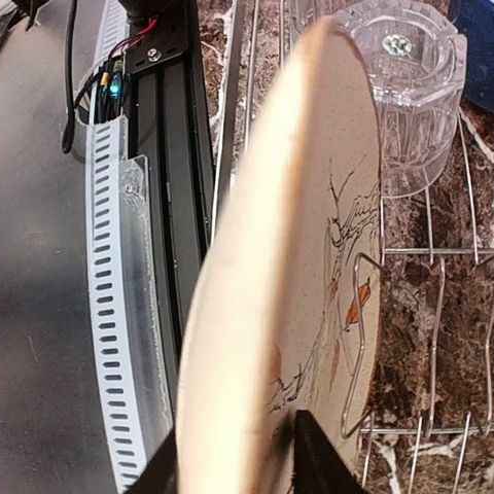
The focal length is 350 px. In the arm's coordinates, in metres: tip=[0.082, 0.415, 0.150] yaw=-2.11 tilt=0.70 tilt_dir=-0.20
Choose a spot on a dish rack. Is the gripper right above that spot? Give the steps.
Dish rack: pixel (483, 297)
Going straight down, the gripper lands at: (246, 426)
Offset right in the picture ≈ 0.124 m
Offset up in the picture ≈ 0.039 m
Picture right, in the arm's axes = (cos(yaw), sin(yaw)) = (cos(-2.11), sin(-2.11)) = (-0.513, -0.858)
Picture up, in the arm's axes = (-sin(yaw), cos(yaw)) = (0.858, -0.513)
Move = offset right · picture right + offset up · picture up = 0.124 · (-0.513, -0.858) + 0.039 · (0.858, -0.513) = (-0.030, -0.126) m
New position = tip + move = (0.082, 0.415) + (-0.030, -0.126) = (0.052, 0.289) m
Distance to move = √((-0.030)² + (-0.126)²) = 0.130 m
Lined up (within 0.02 m)? 0.130 ≥ 0.02, so no
